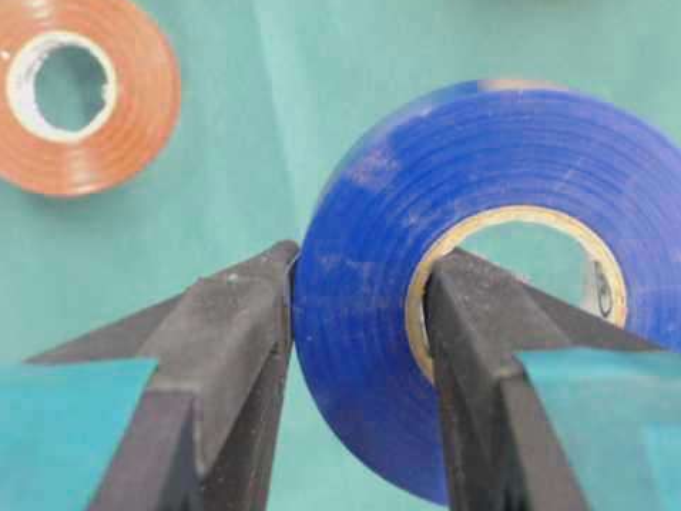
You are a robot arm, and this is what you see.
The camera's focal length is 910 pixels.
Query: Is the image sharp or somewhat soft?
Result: Somewhat soft
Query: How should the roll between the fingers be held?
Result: Grip its ring wall firmly
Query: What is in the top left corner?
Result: An orange-red tape roll
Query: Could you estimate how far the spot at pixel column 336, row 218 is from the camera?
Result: 122 millimeters.
